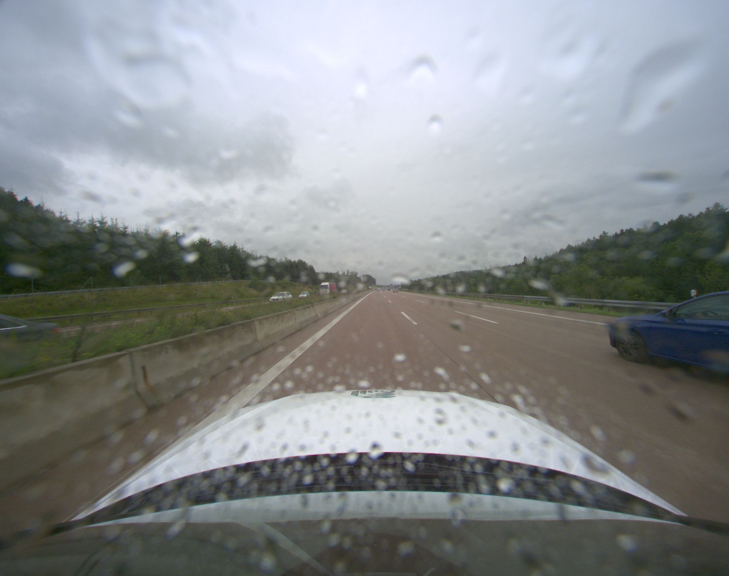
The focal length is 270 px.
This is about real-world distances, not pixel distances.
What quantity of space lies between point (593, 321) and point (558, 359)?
8.12 m

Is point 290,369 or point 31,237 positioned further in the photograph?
point 31,237

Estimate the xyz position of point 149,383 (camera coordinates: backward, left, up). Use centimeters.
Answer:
(-361, 291, -126)

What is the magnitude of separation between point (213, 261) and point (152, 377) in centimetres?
7166

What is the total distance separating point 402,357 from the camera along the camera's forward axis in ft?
19.3

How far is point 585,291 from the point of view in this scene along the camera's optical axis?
180 ft

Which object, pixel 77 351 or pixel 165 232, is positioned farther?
pixel 165 232

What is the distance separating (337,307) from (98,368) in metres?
17.9

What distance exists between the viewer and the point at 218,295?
46277 mm

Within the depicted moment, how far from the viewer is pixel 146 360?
3.62m

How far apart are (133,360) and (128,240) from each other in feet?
173

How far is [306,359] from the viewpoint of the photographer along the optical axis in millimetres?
5966

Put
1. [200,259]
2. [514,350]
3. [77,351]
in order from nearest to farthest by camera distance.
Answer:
[77,351] → [514,350] → [200,259]

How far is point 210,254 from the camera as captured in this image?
66063 millimetres

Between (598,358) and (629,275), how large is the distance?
209 ft

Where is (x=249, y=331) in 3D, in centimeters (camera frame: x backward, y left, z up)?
(-661, 291, -108)

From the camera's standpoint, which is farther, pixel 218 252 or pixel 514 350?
pixel 218 252

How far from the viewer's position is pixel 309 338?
848 centimetres

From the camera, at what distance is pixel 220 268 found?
249 ft

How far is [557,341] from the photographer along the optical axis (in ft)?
24.3

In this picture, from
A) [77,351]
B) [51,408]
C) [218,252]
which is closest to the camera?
[51,408]

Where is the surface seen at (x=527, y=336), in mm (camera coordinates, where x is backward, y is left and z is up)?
(-8285, -4799, -1498)

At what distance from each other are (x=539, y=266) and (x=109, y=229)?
3632 inches
